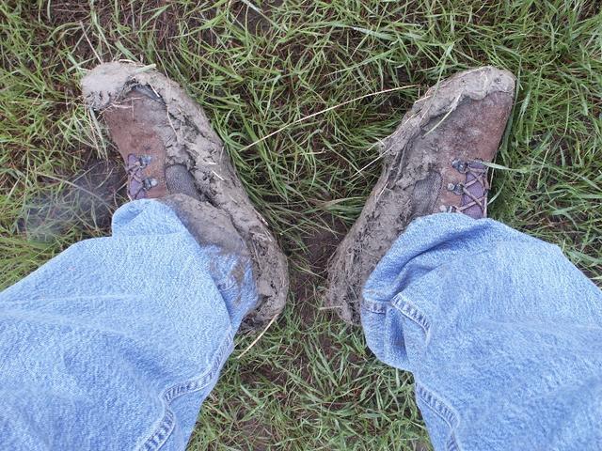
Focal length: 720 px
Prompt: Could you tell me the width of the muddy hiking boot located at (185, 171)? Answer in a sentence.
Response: To fit around the muddy hiking boot located at (185, 171), the fingers should spread 10.2 centimeters.

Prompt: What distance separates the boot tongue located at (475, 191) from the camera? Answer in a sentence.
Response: The boot tongue located at (475, 191) is at a depth of 69.2 centimeters.

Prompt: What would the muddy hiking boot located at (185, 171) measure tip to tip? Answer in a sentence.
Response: Tip to tip, the muddy hiking boot located at (185, 171) measures about 29.2 centimeters.

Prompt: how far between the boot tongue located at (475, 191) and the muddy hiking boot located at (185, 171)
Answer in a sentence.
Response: The segment joining the boot tongue located at (475, 191) and the muddy hiking boot located at (185, 171) has a length of 28.2 centimeters.

